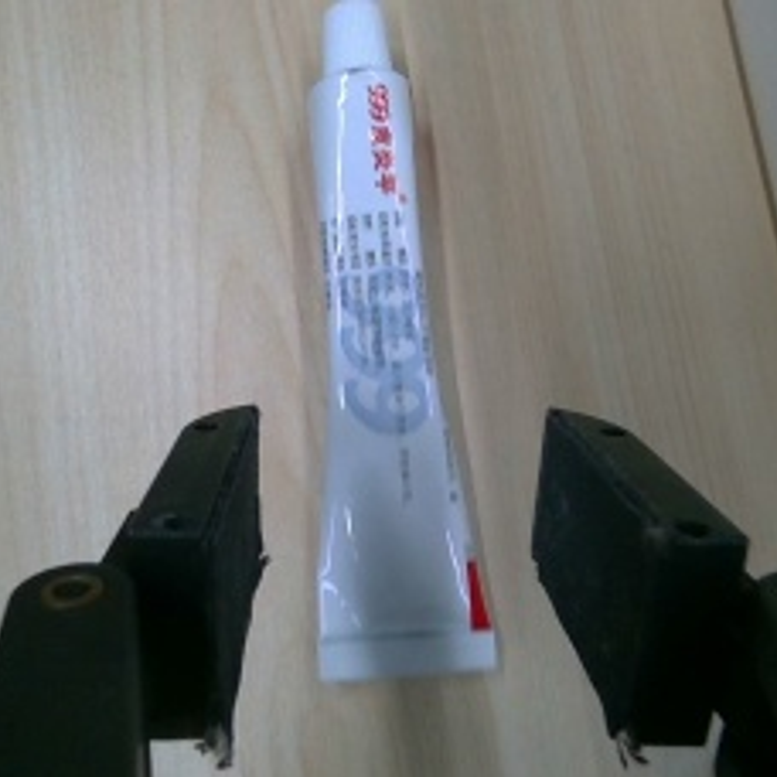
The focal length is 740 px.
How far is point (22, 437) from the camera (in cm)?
16.1
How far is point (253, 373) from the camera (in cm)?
15.9
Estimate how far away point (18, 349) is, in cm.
16.3
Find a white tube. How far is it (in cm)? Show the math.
Pixel: (390, 366)
Endpoints: (399, 75), (407, 675)
Size in pixels = √((407 − 399)² + (675 − 75)²) = 600 px
Physical size ≈ 11.7 cm
Distance from the camera = focal length × physical size ÷ size in pixels = 740 × 11.7 ÷ 600 = 14.4 cm
